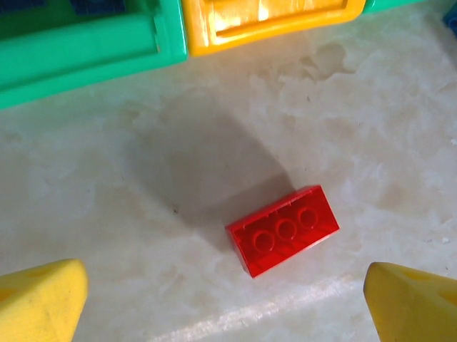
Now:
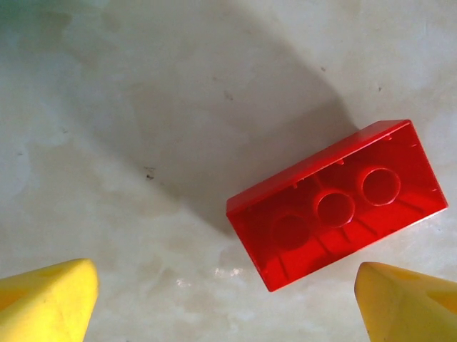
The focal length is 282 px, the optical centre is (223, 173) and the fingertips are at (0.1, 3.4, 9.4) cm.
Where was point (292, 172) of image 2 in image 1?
[265, 208]
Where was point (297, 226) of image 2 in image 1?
[267, 239]
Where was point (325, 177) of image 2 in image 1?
[281, 212]
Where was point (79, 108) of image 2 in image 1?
[136, 165]
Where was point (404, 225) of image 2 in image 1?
[319, 238]
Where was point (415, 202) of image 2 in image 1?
[324, 227]
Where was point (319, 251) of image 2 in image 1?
[278, 254]
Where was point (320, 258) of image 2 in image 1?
[278, 258]
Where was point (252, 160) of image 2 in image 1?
[239, 204]
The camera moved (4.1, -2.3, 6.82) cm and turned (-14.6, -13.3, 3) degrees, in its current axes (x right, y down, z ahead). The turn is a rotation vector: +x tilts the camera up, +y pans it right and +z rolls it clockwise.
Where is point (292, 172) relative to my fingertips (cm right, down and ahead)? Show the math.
In image 1: (265, 208)
Lens distortion: small
With the camera's turn undone = (265, 208) rotated by (14.6, 13.3, -3) degrees = (336, 131)
Shift in x = 336 − 292 = 44 px
Pixels from centre = 336 − 223 = 113 px
Depth = (focal length × move right − pixels from centre × move ahead) ÷ shift = (282 × 4.1 − 113 × 6.82) ÷ 44 = (1156.2 − 770.66) ÷ 44 = 385.54 ÷ 44 = 8.8 cm
Right of the camera = (x − centre x) × depth ÷ focal length = (292 − 223) × 8.8 ÷ 282 = 2.2 cm
Down from the camera = (y − centre y) × depth ÷ focal length = (172 − 173) × 8.8 ÷ 282 = 0.0 cm
Offset = (right, down, depth) − fingertips = (2.2, 0.0, 8.8) − (0.1, 3.4, 9.4) = (2.1, -3.4, -0.6) cm
Between the fingers? no
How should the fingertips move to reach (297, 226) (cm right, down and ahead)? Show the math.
In image 1: (267, 239)
Lens distortion: small
With the camera's turn undone = (267, 239) rotated by (14.6, 13.3, -3) degrees = (338, 163)
Shift in y = 163 − 226 = -63 px
Pixels from centre = 163 − 173 = -10 px
Depth = (focal length × move down − pixels from centre × move ahead) ÷ shift = (282 × (-2.3) − (-10) × 6.82) ÷ (-63) = (-648.6 − (-68.2)) ÷ (-63) = -580.4 ÷ (-63) = 9.2 cm
Right of the camera = (x − centre x) × depth ÷ focal length = (297 − 223) × 9.2 ÷ 282 = 2.4 cm
Down from the camera = (y − centre y) × depth ÷ focal length = (226 − 173) × 9.2 ÷ 282 = 1.7 cm
Offset = (right, down, depth) − fingertips = (2.4, 1.7, 9.2) − (0.1, 3.4, 9.4) = (2.3, -1.7, -0.2) cm
Between the fingers? maybe
